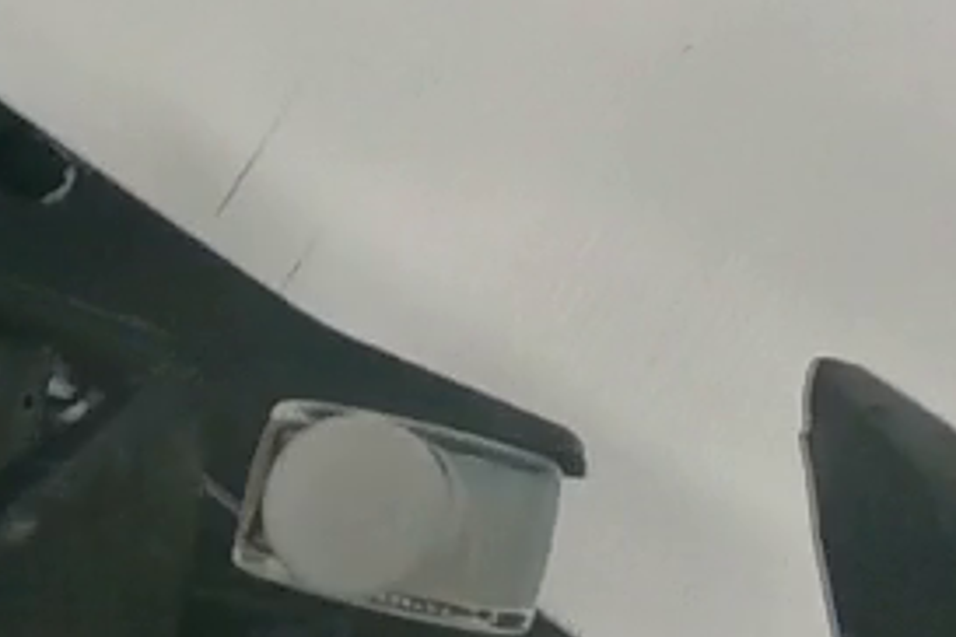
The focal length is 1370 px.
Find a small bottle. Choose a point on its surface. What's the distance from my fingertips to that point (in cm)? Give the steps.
Where the fingertips would meet: pixel (502, 396), depth: about 14.9 cm
Small bottle: pixel (376, 512), depth: about 15.3 cm
Forward = object depth - fingertip depth = 15.3 - 14.9 = 0.4 cm
Right of the fingertips: about -1.4 cm
Down from the fingertips: about 1.4 cm
Straight-line distance = sqrt(forward^2 + right^2 + down^2) = sqrt(0.4^2 + (-1.4)^2 + 1.4^2) = 2.0 cm
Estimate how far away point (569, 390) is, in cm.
46.6
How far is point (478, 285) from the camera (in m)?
0.485
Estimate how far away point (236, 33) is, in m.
0.538
